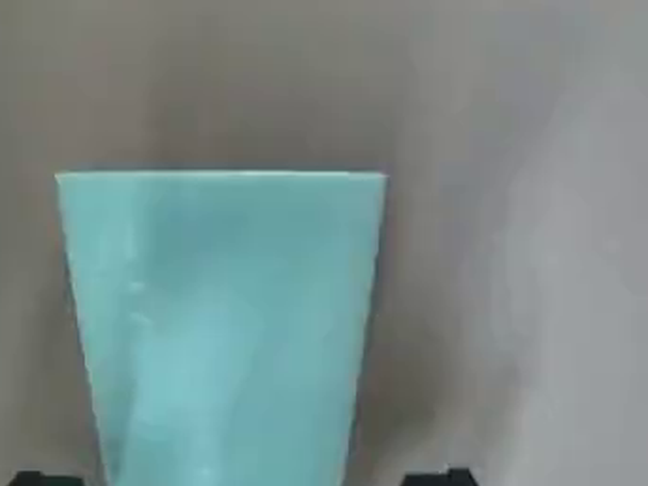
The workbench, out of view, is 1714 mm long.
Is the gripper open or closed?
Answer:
Open
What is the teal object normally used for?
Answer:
Holding drinks
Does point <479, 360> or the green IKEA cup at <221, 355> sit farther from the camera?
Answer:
point <479, 360>
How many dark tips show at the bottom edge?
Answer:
There are two dark tips.
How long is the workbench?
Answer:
1714 mm
